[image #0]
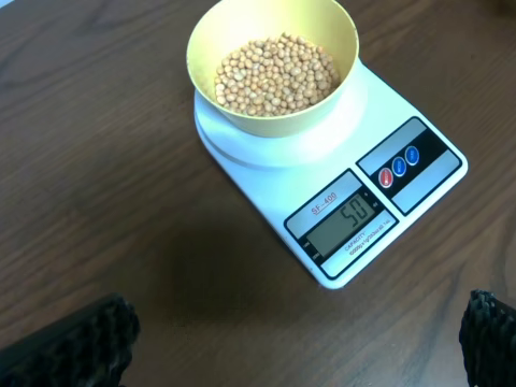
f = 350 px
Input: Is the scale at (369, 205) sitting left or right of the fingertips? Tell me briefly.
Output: right
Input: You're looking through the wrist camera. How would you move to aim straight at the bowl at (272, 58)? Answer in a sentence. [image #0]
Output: Jog 2.3 centimetres to the left and 4.7 centimetres up.
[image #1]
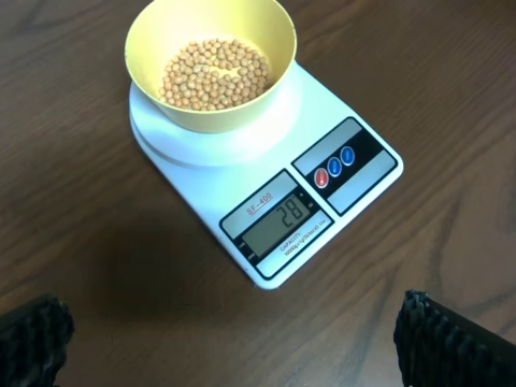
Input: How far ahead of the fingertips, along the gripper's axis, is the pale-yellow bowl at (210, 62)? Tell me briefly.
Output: Estimated 23.2 centimetres.
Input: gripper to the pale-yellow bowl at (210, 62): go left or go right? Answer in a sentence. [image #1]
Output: I'd say left.
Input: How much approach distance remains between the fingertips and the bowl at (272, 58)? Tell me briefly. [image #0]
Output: Estimated 22.6 centimetres.
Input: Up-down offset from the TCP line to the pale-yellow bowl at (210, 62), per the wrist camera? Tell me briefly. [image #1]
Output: Estimate: 4.3 centimetres up.
